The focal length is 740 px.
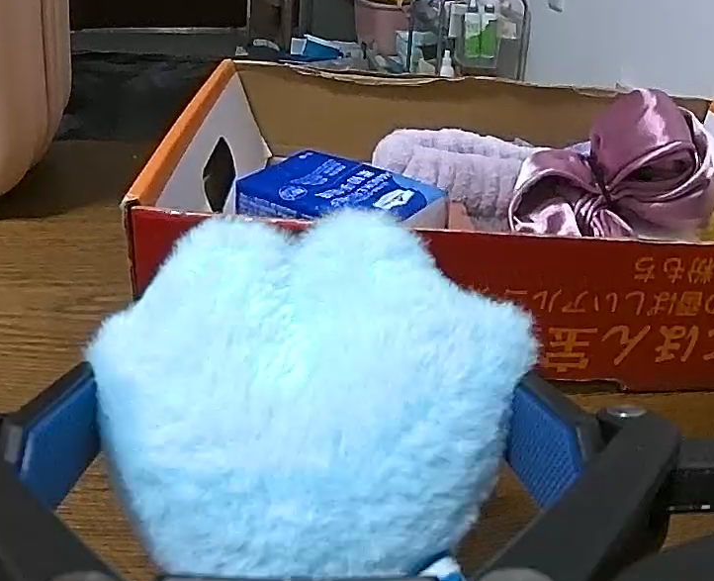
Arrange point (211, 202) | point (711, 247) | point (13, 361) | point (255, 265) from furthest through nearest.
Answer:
point (211, 202)
point (13, 361)
point (711, 247)
point (255, 265)

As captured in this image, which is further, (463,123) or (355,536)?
(463,123)

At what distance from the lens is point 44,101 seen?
0.382 metres

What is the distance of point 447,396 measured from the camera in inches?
5.01

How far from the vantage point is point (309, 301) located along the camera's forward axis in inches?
5.42

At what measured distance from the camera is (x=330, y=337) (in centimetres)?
13.2

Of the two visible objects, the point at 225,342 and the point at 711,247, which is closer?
the point at 225,342

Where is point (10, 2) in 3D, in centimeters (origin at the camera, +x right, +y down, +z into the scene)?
(-17.6, -14.3, 32.5)

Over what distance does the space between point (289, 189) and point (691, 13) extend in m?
1.159

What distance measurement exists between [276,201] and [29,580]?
9.25 inches

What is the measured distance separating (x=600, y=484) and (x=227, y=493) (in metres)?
0.060

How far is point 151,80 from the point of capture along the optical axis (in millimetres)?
1132

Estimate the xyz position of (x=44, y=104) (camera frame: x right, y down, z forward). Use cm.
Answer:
(-17.7, -10.2, 38.2)

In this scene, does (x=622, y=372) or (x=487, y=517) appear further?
(x=622, y=372)

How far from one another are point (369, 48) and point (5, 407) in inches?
98.25

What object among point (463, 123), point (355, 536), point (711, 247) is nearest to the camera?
point (355, 536)

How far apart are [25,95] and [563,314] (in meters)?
0.291

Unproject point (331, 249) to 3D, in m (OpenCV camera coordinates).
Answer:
(-0.005, -0.008, 0.146)

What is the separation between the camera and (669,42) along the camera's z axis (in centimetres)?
124.2

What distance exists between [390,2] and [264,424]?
8.032 ft

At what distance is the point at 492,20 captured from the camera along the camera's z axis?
5.890 ft

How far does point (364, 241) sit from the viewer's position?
5.78 inches

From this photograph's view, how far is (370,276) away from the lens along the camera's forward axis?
0.141m
